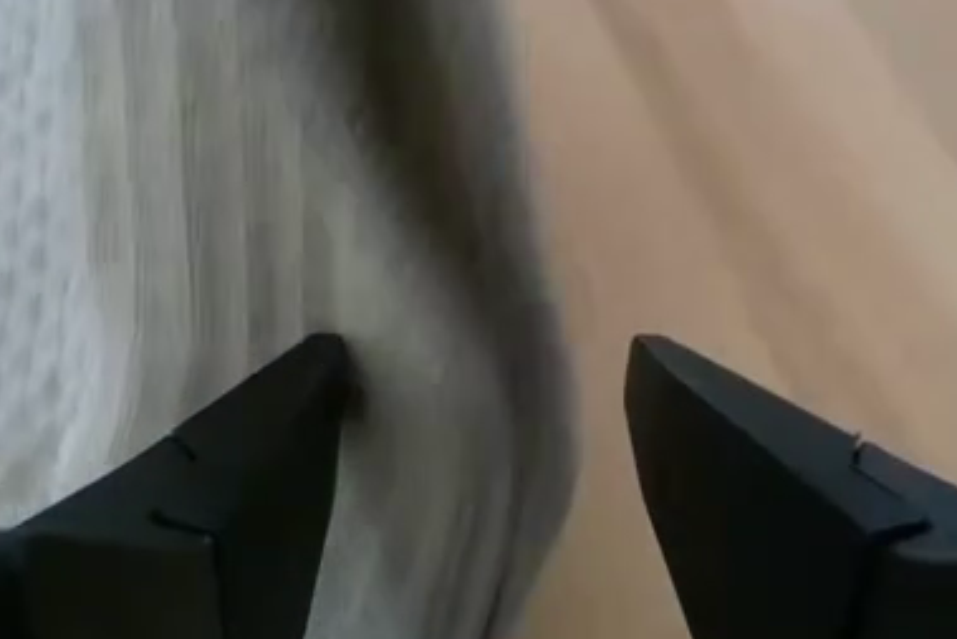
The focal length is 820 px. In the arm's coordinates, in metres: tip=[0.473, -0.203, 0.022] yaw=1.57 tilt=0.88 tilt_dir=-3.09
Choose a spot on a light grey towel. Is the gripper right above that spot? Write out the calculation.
Light grey towel: at (59, 119)
Going straight down, the gripper lands at: (485, 428)
Offset right in the picture: about -0.081 m
Offset up in the picture: about 0.063 m
Picture right, in the arm's axes = (cos(yaw), sin(yaw)) = (cos(1.57), sin(1.57)) = (0.001, 1.000)
Picture up, in the arm's axes = (-sin(yaw), cos(yaw)) = (-1.000, 0.001)
Move = offset right * picture right + offset up * picture up = -0.081 * (0.001, 1.000) + 0.063 * (-1.000, 0.001) = (-0.063, -0.081) m
Goal = tip + move = (0.473, -0.203) + (-0.063, -0.081) = (0.410, -0.284) m
Length of the move = sqrt((-0.063)^2 + (-0.081)^2) = 0.103 m
Lined up (within 0.02 m)? 0.103 >= 0.02, so no
